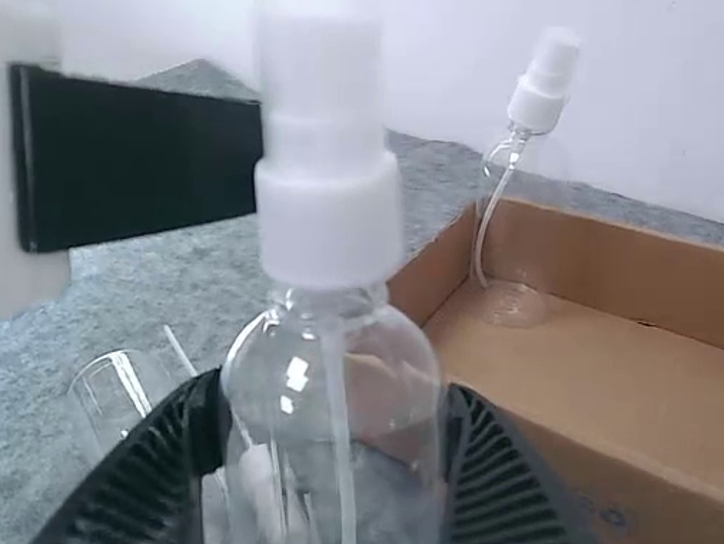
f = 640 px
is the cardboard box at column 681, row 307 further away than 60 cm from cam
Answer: no
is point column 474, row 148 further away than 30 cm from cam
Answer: yes
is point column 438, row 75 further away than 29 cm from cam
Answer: yes
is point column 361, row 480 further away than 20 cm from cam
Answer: no
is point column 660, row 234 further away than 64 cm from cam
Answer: no
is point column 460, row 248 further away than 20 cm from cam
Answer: yes
